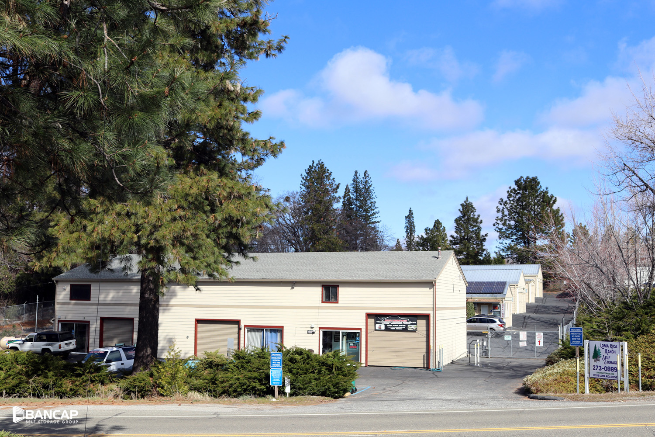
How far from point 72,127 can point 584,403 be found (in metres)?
14.9

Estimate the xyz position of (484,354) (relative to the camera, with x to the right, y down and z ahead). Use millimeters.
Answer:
(10587, 9144, 36188)

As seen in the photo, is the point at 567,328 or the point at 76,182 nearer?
the point at 76,182

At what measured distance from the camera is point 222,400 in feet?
53.5

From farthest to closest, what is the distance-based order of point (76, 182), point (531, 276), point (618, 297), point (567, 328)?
point (531, 276)
point (567, 328)
point (618, 297)
point (76, 182)

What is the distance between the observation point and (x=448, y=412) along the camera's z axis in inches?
551

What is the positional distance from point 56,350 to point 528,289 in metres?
60.4

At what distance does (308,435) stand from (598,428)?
5881 millimetres

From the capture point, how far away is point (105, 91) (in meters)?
6.31

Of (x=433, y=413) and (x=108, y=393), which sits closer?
(x=433, y=413)

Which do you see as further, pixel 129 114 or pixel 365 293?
pixel 365 293

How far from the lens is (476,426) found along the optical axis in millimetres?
11523

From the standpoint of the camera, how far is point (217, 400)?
640 inches

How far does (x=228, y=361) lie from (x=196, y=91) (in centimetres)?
1270

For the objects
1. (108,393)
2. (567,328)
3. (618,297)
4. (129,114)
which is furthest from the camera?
(567,328)

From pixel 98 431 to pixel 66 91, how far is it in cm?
783

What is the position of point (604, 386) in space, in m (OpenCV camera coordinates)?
(9.26, 5.63, 17.95)

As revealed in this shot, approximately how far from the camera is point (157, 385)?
55.6 ft

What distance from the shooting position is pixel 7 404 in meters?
14.8

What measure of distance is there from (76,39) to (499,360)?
3222cm

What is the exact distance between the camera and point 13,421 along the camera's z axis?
11914 mm

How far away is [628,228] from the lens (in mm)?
22047

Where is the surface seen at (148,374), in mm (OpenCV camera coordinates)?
(-5679, 4946, 17000)
